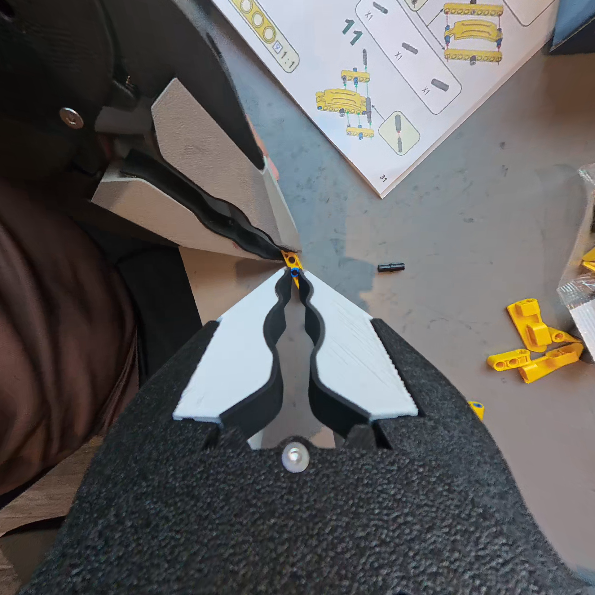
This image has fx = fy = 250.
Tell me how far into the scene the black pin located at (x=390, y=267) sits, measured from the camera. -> approximately 6.3 in
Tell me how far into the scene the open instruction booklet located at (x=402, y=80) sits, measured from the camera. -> approximately 5.5 in
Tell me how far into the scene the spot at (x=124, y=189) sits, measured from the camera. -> approximately 4.1 in
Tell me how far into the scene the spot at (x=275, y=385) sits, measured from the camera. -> approximately 2.8 in
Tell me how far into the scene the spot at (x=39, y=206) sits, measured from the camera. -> approximately 9.9 in
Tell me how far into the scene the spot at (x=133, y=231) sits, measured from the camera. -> approximately 4.8 in
